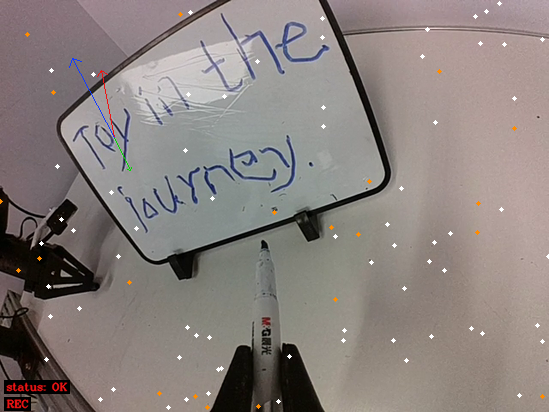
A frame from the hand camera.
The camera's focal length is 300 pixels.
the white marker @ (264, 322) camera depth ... 9.8 centimeters
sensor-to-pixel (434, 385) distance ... 18.2 centimeters
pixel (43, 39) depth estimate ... 52.7 centimeters
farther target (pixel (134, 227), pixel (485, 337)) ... Pixel (134, 227)
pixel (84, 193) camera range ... 59.2 centimeters
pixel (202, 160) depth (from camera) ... 26.5 centimeters
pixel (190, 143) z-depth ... 25.6 centimeters
